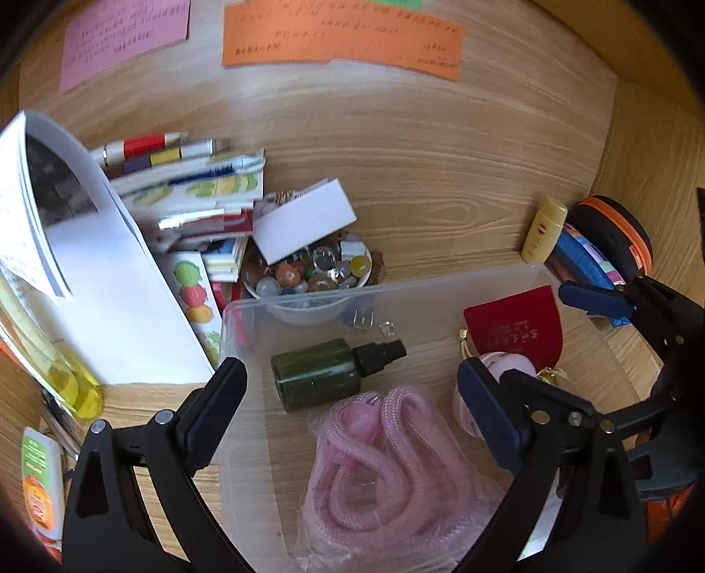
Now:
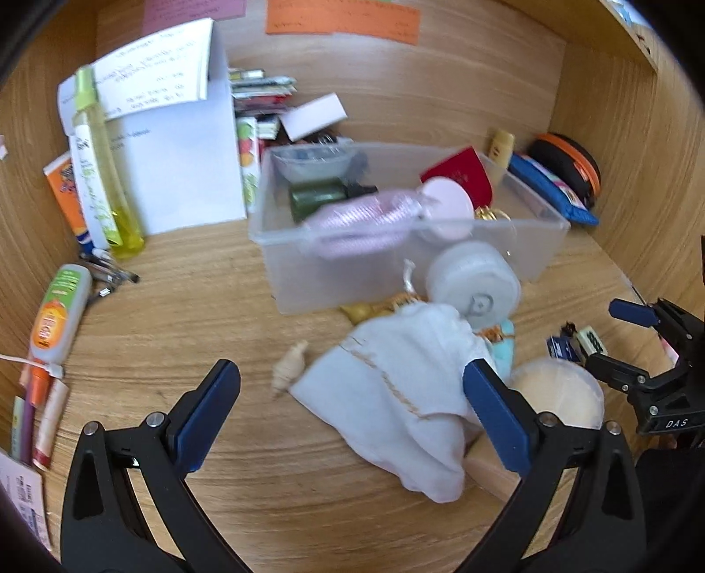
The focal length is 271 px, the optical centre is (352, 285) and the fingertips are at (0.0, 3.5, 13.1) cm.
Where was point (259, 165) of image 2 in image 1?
[221, 320]
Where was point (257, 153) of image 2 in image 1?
[215, 305]
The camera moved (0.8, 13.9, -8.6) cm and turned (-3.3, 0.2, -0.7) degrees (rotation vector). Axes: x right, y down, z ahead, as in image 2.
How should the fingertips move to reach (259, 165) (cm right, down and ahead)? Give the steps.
Same point in image 1: (221, 320)
Lens distortion: too large to triangulate
Depth by eye ≈ 25.6 cm
Right of the camera ≈ -9.9 cm
Down from the camera ≈ -12.7 cm
From the fingertips = (right, down, depth) - fingertips = (-9.9, -12.7, 25.6) - (0.0, 3.5, 13.1) = (-9.9, -16.2, 12.5) cm
Between the fingers? no
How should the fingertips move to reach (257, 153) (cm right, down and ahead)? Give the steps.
Same point in image 1: (215, 305)
Lens distortion: too large to triangulate
Depth by eye ≈ 24.6 cm
Right of the camera ≈ -9.9 cm
Down from the camera ≈ -13.7 cm
From the fingertips = (right, down, depth) - fingertips = (-9.9, -13.7, 24.6) - (0.0, 3.5, 13.1) = (-9.9, -17.2, 11.5) cm
Between the fingers? no
